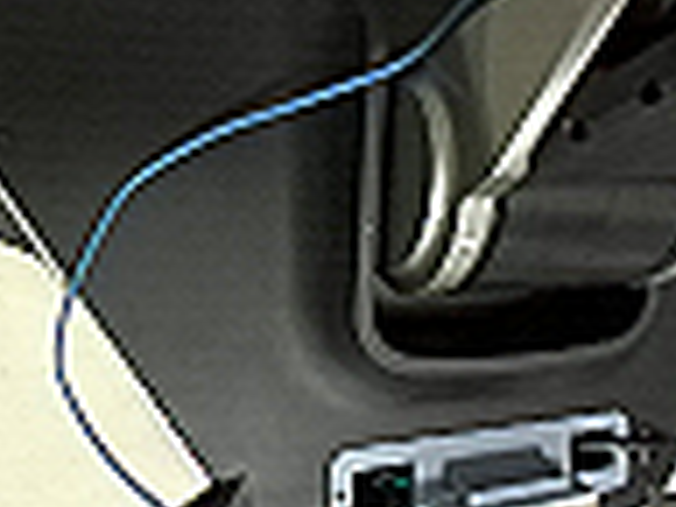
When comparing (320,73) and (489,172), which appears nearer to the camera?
(489,172)

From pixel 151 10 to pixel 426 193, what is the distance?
6.70 inches

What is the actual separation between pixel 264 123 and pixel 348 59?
0.063m

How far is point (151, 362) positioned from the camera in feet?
1.091

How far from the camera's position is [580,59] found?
243 millimetres

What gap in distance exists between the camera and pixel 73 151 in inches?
12.41

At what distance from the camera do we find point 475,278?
31.5cm

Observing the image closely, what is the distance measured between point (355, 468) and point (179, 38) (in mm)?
257

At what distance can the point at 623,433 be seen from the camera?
1.492 ft

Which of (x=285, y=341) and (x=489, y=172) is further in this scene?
(x=285, y=341)

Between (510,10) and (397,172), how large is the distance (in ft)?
0.305

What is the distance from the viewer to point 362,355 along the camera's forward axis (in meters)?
0.357

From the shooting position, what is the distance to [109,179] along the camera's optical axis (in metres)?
0.320

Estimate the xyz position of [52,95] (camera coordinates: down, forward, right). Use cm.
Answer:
(-7.8, 31.2, -14.1)

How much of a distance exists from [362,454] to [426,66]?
0.219m

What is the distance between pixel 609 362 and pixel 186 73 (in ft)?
1.082

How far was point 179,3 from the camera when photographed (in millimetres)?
329

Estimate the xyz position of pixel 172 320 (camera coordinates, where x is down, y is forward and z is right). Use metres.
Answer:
(0.035, 0.334, -0.086)

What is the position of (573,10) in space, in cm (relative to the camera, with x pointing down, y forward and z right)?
(-9.3, 24.0, 9.0)

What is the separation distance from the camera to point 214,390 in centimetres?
34.4
